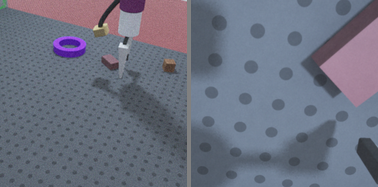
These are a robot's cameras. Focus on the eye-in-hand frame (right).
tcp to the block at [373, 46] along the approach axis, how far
The block at [373, 46]: 0.7 centimeters.
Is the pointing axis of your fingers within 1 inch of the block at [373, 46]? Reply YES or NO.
NO
